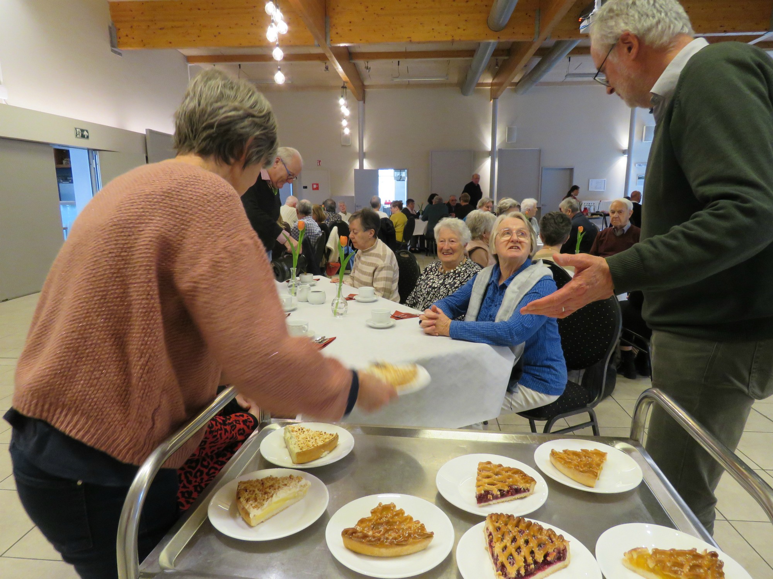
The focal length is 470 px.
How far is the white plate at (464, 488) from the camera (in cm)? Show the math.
Edge pixels: (436, 485), (547, 486)
True size ≈ 22.5 cm
Apparent size = √((547 - 436)² + (486 - 485)²) = 111 px
Distance = focal length × true size / apparent size = 470 × 22.5 / 111 = 95.3 cm
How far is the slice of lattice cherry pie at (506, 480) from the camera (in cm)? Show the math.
Edge pixels: (476, 482), (536, 482)
True size ≈ 11.8 cm
Apparent size = 536 - 476 = 60 px
Distance = focal length × true size / apparent size = 470 × 11.8 / 60 = 92.4 cm
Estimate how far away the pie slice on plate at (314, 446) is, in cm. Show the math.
Edge pixels: (284, 441), (338, 441)
True size ≈ 12.2 cm
Apparent size = 338 - 284 = 54 px
Distance = focal length × true size / apparent size = 470 × 12.2 / 54 = 106.2 cm
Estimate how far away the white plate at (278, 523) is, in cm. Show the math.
Edge pixels: (209, 519), (327, 489)
True size ≈ 22.4 cm
Apparent size = √((327 - 209)² + (519 - 489)²) = 122 px
Distance = focal length × true size / apparent size = 470 × 22.4 / 122 = 86.3 cm
